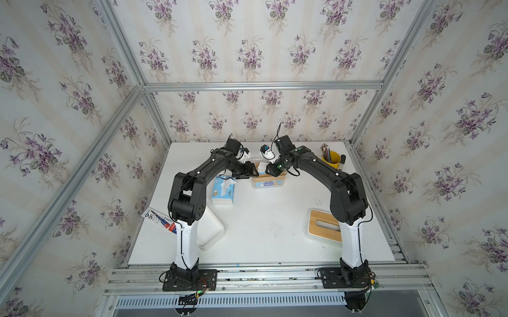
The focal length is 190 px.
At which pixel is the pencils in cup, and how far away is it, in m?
(325, 149), 0.970 m
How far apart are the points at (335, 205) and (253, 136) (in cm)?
78.3
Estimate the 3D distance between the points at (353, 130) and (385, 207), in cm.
48.8
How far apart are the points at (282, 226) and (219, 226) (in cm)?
29.0
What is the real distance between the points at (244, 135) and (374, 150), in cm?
76.1
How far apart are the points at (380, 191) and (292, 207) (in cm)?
50.2
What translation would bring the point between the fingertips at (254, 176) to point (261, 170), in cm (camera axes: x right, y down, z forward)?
3.5, -2.5, 3.8
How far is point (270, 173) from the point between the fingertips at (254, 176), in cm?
8.9
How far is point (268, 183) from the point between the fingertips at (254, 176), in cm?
9.1
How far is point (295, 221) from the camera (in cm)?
90.4
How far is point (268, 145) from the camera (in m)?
0.864
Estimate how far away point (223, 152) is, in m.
0.740
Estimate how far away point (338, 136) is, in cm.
126.5
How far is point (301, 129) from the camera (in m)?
1.219
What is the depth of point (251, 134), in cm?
123.5
